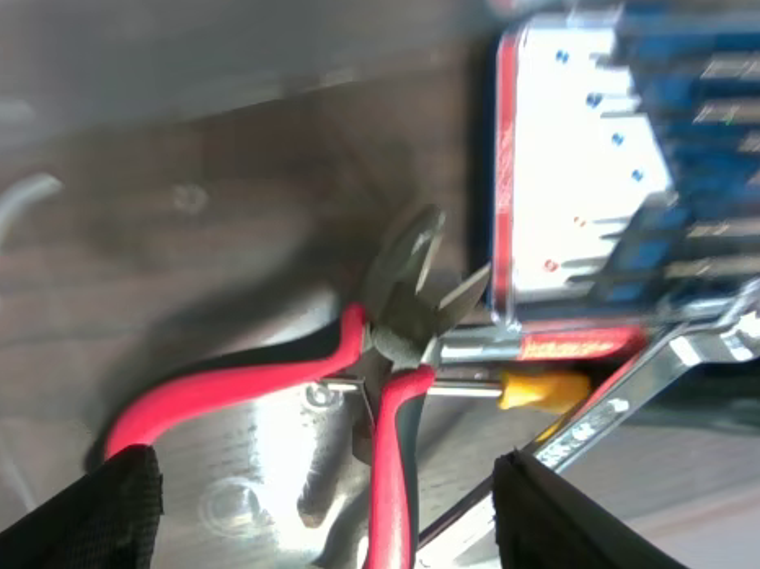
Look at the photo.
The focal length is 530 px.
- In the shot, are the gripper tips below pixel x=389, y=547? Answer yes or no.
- no
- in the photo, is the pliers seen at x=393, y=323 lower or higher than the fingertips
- higher
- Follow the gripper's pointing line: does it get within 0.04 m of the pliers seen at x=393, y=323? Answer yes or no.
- yes
